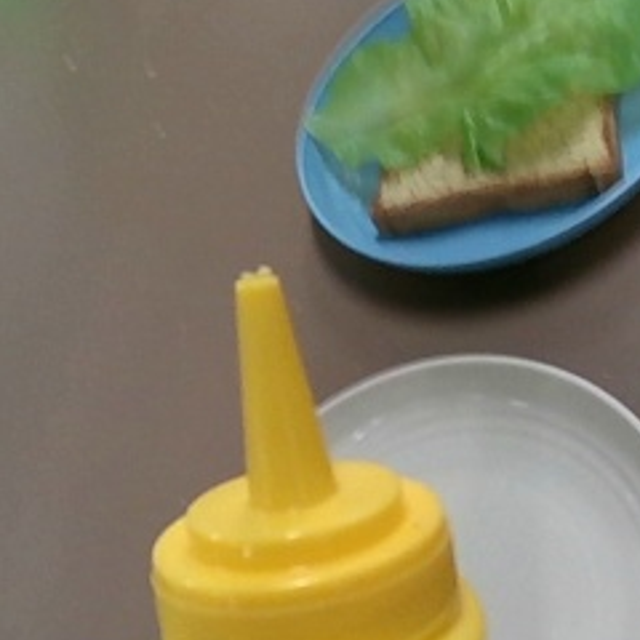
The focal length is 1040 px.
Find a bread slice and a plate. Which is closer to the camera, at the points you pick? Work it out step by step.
Bread slice: at (566, 158), depth ≈ 44.6 cm
Plate: at (566, 497), depth ≈ 38.7 cm
Depths: 38.7 < 44.6
Answer: plate
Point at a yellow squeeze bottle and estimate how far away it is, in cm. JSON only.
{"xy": [324, 625], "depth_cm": 11.6}
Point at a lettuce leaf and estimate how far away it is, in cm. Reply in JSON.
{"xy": [542, 30], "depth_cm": 46.4}
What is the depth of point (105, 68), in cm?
66.3
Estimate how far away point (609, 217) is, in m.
0.45
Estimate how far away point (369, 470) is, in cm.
13.1
